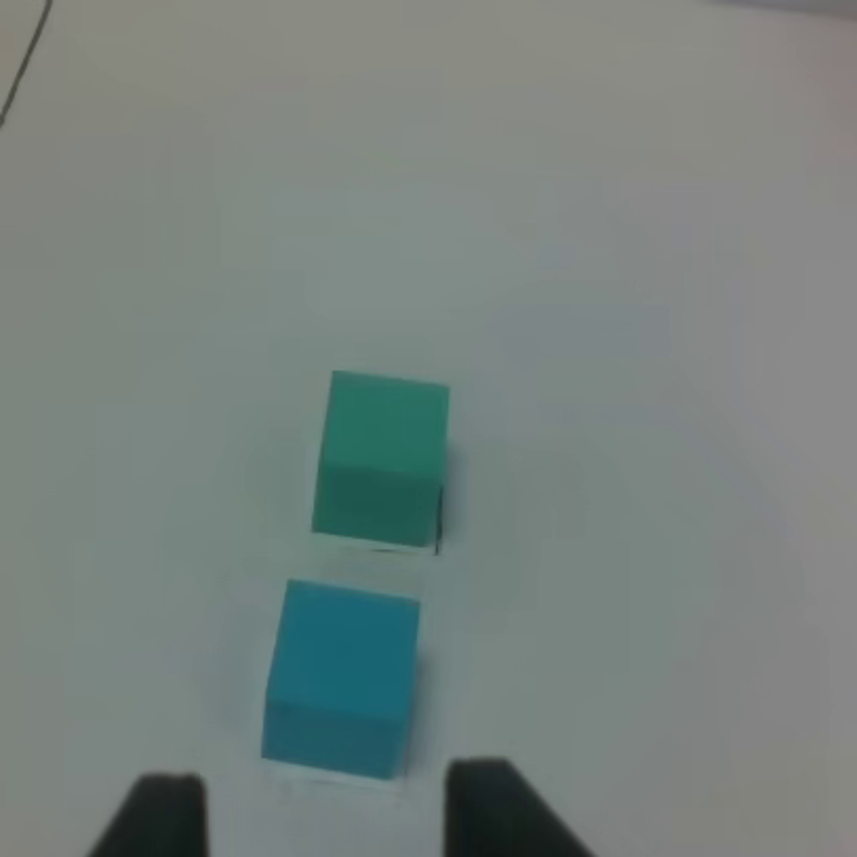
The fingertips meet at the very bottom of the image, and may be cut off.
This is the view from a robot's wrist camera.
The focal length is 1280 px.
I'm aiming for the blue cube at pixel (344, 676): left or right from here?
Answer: Right
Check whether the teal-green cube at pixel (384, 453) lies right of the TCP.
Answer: Yes
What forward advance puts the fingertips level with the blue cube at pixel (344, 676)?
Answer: Roughly 21.7 centimetres
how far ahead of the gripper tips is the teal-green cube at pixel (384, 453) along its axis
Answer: Roughly 28.8 centimetres
